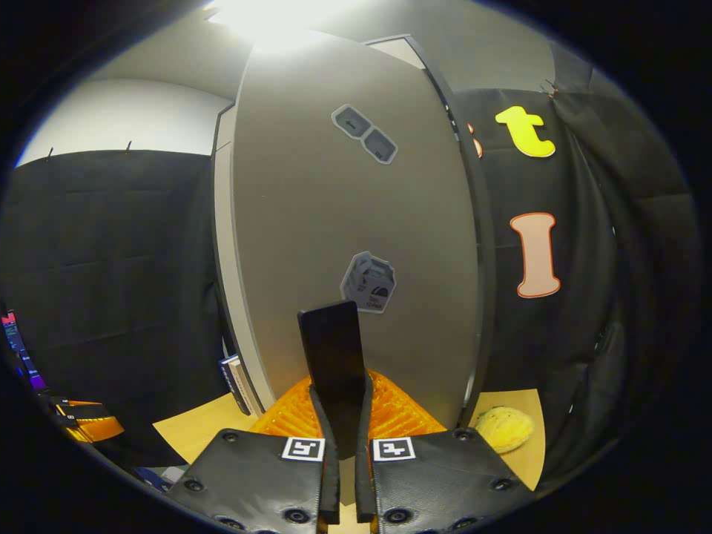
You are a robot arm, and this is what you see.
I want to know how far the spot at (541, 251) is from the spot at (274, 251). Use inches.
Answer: Around 31.1 inches.
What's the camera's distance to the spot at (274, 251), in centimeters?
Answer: Around 13.4 centimeters.
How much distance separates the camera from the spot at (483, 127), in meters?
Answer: Around 0.630 meters.
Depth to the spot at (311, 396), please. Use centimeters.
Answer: Around 10.8 centimeters.
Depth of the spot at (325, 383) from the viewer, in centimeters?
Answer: Around 11.9 centimeters.
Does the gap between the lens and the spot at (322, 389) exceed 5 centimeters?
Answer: Yes.
